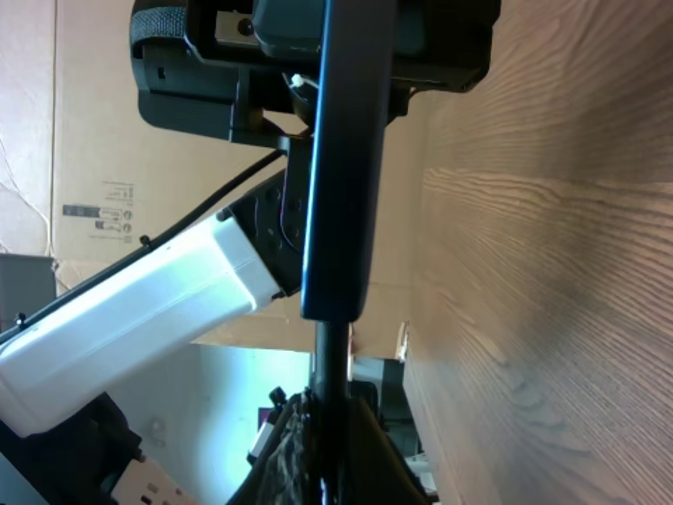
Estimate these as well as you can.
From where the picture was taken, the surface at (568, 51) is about 12.7 inches away.
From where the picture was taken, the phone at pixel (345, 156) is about 2.0 inches away.
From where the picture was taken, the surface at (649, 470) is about 8.8 inches away.
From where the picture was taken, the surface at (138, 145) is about 31.1 inches away.
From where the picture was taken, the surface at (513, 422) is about 15.1 inches away.
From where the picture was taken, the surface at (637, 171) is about 9.6 inches away.
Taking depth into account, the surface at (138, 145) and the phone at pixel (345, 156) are 32.9 inches apart.
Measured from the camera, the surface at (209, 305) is 10.2 inches away.
